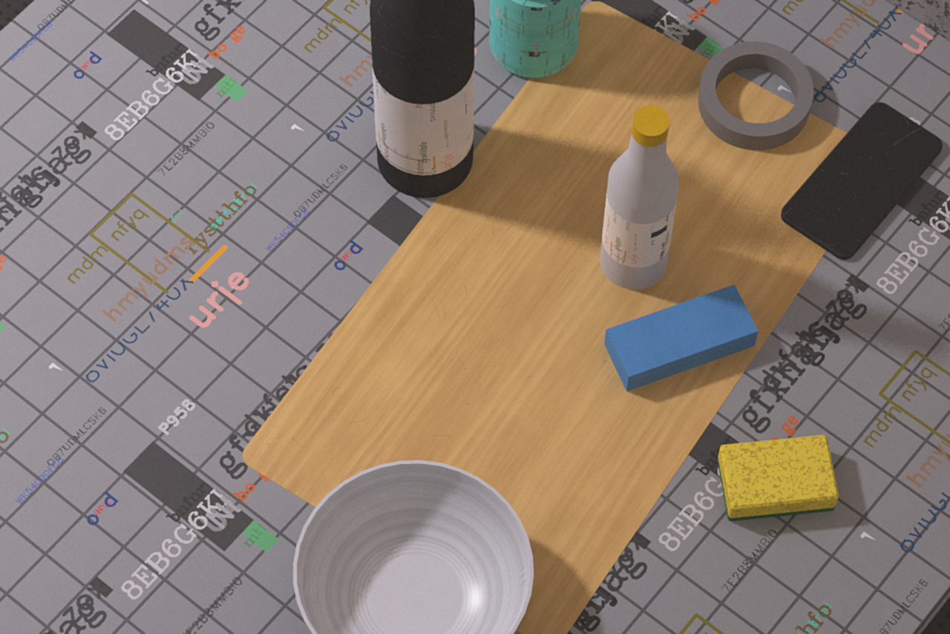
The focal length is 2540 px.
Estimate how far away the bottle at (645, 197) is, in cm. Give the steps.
Actual size ≈ 5.9 cm
Edge pixels: (606, 192), (676, 201)
Apparent size = √((676 - 606)² + (201 - 192)²) = 71 px
Depth = focal length · actual size / apparent size = 2540 · 5.9 / 71 = 211.1 cm
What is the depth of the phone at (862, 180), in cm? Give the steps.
Actual size ≈ 7.8 cm
Edge pixels: (830, 153), (894, 207)
Apparent size = √((894 - 830)² + (207 - 153)²) = 84 px
Depth = focal length · actual size / apparent size = 2540 · 7.8 / 84 = 235.9 cm
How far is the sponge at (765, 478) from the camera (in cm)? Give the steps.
Actual size ≈ 9.6 cm
Edge pixels: (721, 483), (833, 472)
Apparent size = √((833 - 721)² + (483 - 472)²) = 113 px
Depth = focal length · actual size / apparent size = 2540 · 9.6 / 113 = 215.8 cm
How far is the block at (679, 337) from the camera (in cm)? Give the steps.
Actual size ≈ 12.7 cm
Edge pixels: (612, 361), (748, 313)
Apparent size = √((748 - 612)² + (361 - 313)²) = 144 px
Depth = focal length · actual size / apparent size = 2540 · 12.7 / 144 = 224.0 cm
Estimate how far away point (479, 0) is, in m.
2.404
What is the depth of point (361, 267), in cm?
226.6
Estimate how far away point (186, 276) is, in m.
2.260
